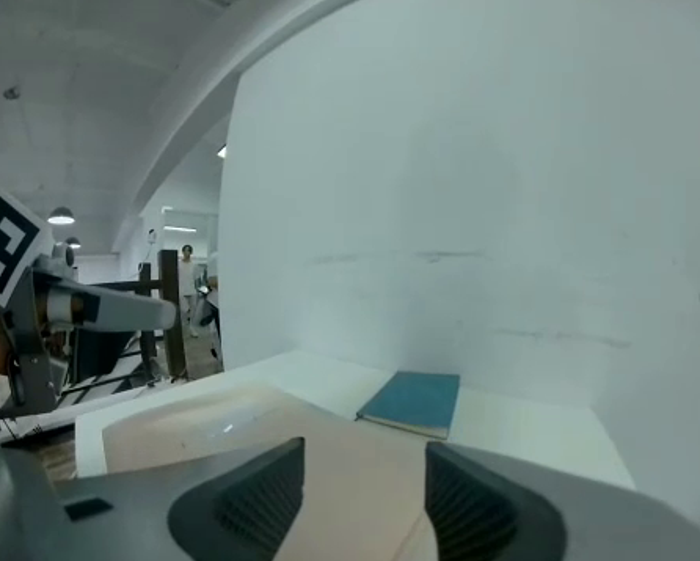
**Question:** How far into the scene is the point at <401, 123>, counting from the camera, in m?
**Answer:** About 0.568 m.

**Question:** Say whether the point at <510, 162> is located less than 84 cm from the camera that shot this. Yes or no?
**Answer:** Yes.

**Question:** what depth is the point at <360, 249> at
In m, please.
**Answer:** About 0.625 m.

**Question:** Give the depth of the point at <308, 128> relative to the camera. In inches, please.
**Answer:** About 29.6 in.

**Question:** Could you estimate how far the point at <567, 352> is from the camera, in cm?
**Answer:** About 34.2 cm.

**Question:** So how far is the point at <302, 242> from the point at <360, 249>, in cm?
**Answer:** About 21.8 cm.

